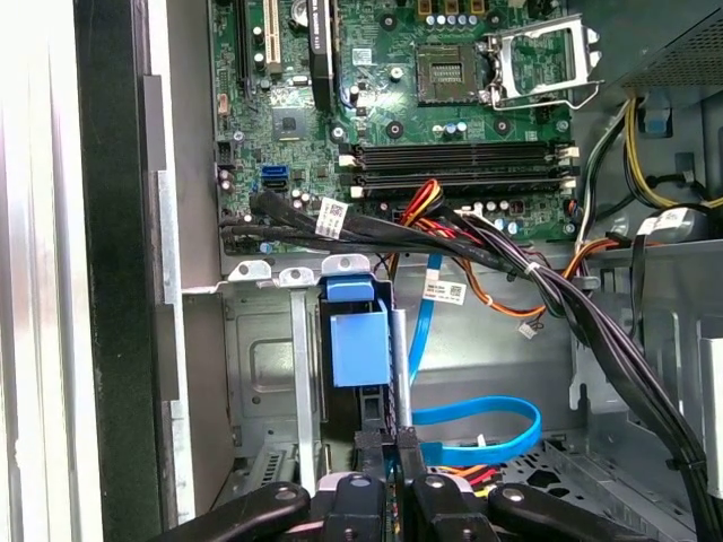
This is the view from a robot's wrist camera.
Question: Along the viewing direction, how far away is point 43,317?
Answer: 30.8 cm.

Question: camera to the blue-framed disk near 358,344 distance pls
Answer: 16.2 cm.

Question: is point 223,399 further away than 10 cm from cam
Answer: Yes.

